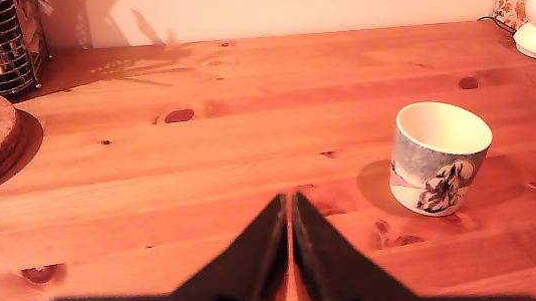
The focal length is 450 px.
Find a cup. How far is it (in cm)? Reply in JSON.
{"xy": [444, 178], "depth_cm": 40.2}
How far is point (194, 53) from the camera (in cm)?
70.6
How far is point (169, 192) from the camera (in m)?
0.45
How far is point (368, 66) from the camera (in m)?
0.69
